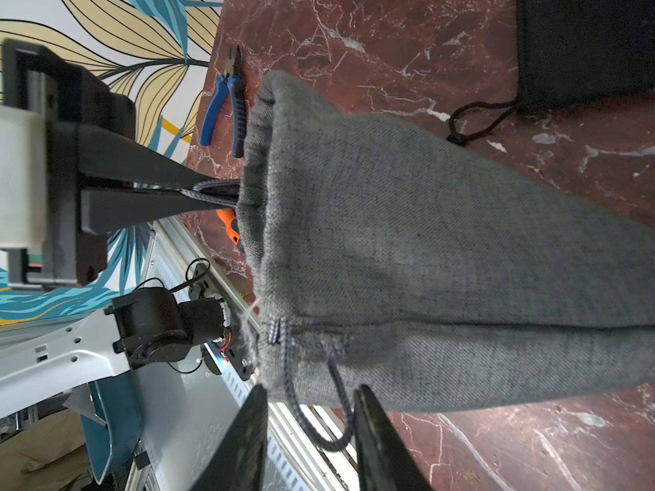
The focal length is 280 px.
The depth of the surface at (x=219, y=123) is 44.4 cm.
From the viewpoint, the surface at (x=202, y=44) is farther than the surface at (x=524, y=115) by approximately 28.8 cm.
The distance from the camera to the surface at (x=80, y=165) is 11.4 cm.
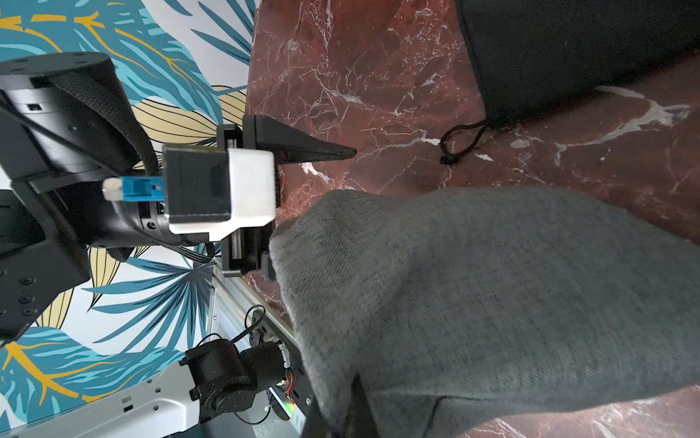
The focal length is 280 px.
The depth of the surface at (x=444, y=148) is 27.4 cm.
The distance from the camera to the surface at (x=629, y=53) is 18.4 cm.
